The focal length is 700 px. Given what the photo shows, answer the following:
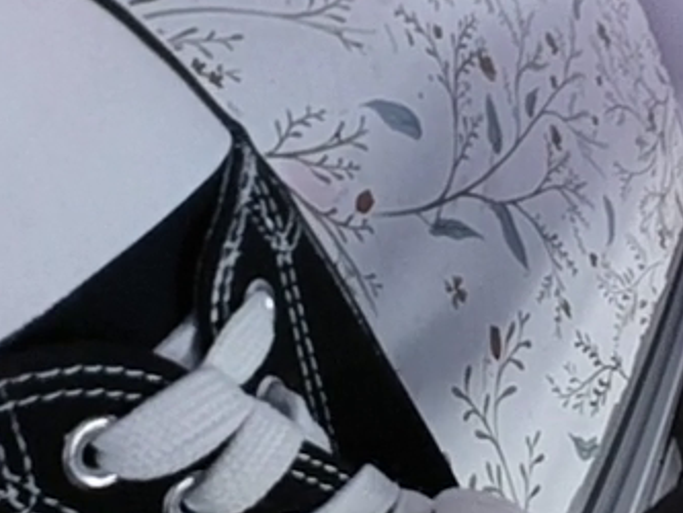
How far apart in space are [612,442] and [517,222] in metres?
0.110

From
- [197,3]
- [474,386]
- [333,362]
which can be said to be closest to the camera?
[333,362]

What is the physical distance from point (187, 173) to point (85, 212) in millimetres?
20

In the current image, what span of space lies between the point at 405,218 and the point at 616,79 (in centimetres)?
26.0

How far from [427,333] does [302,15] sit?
0.311 ft

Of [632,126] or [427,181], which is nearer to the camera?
[427,181]

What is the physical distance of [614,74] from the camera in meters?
0.388

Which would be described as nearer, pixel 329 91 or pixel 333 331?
pixel 333 331

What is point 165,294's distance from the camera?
93 millimetres

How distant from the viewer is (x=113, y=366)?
8.0cm

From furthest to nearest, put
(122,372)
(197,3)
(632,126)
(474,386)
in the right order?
(632,126), (474,386), (197,3), (122,372)

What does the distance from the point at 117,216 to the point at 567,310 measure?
218 mm

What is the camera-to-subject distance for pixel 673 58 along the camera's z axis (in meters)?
0.539

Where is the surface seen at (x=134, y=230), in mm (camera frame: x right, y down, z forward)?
(-27, -3, 89)

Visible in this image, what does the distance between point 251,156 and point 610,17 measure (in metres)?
0.376

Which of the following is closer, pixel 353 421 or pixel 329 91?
pixel 353 421

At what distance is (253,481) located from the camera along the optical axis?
0.090 m

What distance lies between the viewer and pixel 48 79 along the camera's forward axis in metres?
0.082

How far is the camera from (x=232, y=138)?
4.44 inches

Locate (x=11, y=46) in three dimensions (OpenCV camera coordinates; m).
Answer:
(-0.041, -0.027, 0.078)

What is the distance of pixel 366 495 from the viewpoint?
0.338 feet

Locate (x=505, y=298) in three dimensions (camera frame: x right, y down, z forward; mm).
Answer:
(55, 14, 231)

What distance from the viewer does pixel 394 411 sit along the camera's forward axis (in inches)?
5.46
